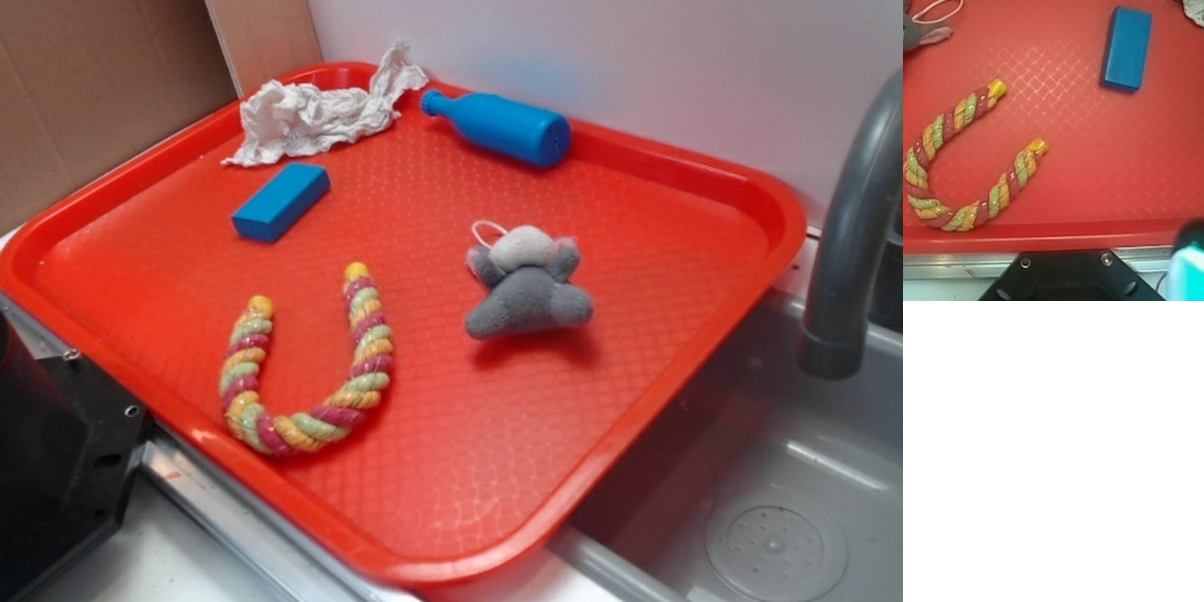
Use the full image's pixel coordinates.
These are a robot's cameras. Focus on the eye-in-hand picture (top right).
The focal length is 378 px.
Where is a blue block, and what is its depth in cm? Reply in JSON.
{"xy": [1128, 48], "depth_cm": 27.9}
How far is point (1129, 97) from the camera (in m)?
0.29
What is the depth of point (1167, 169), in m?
0.29
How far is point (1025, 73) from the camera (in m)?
0.29
